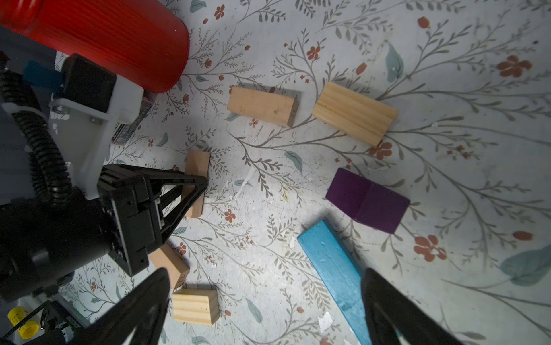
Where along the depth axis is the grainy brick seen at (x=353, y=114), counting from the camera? 6.2 in
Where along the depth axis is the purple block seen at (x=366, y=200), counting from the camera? 5.4 in
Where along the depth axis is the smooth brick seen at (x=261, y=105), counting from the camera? 7.7 in
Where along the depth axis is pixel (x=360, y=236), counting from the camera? 6.5 in
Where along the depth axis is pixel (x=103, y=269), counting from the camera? 13.0 in
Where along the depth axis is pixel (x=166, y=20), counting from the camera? 9.3 in
